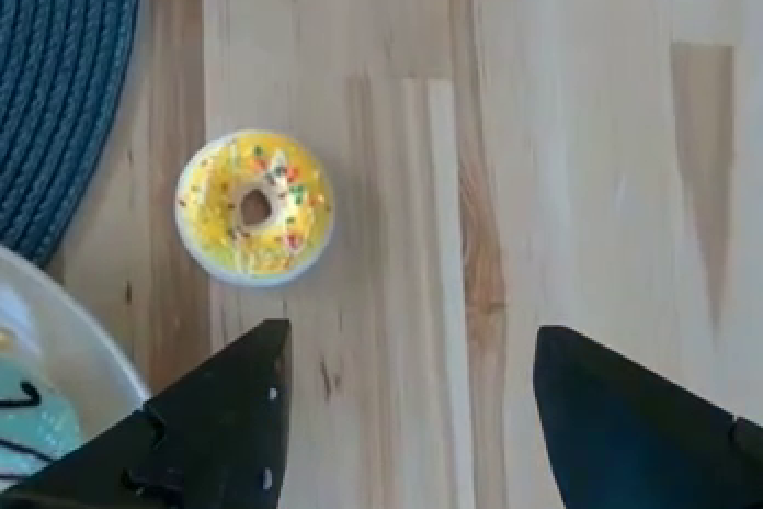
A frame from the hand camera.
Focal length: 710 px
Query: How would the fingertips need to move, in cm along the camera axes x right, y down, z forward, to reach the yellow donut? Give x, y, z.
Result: (-4.5, -2.9, 11.8)
